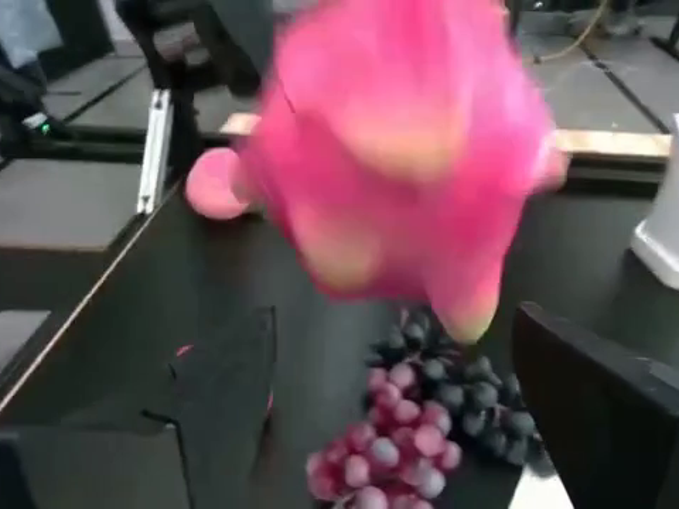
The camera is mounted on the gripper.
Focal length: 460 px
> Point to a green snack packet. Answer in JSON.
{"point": null}
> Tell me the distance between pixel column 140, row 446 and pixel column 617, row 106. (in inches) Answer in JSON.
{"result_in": 125.9}
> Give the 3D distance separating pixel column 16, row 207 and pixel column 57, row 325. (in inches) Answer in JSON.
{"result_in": 87.6}
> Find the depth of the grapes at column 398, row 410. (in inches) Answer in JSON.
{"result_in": 11.6}
